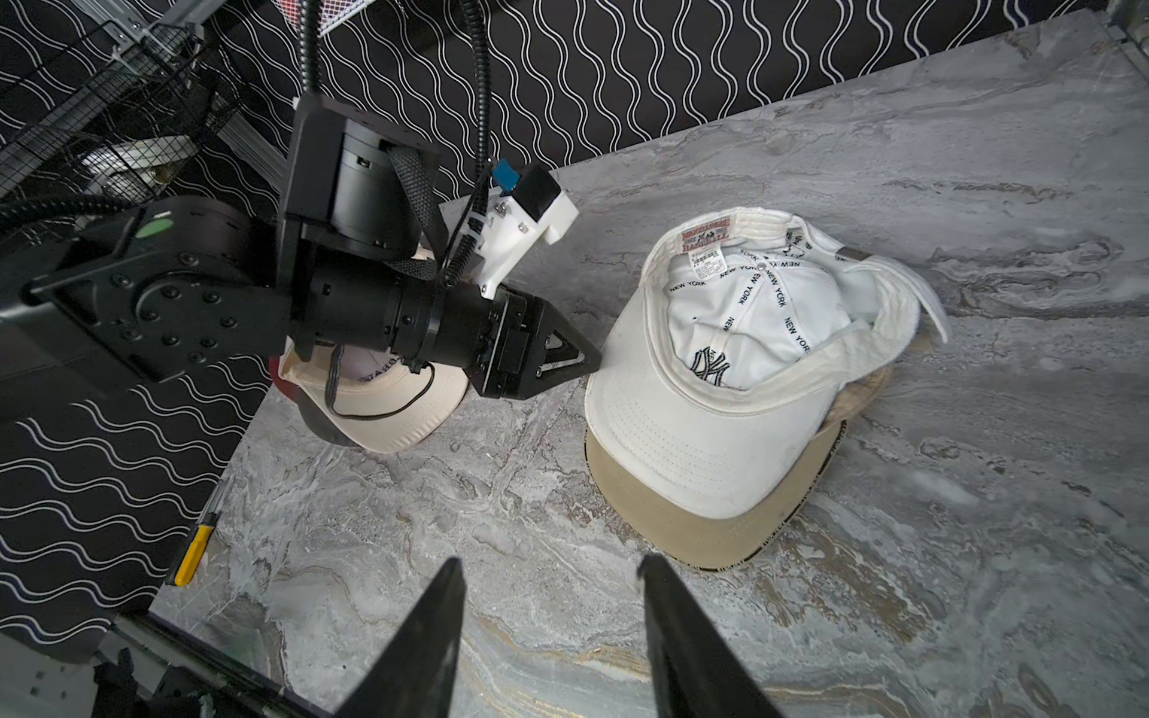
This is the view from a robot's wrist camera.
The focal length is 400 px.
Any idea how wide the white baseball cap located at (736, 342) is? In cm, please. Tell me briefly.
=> About 23.4 cm across.
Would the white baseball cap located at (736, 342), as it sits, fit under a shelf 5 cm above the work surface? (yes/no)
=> No
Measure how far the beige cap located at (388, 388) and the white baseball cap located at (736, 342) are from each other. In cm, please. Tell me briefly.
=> The distance is about 40.3 cm.
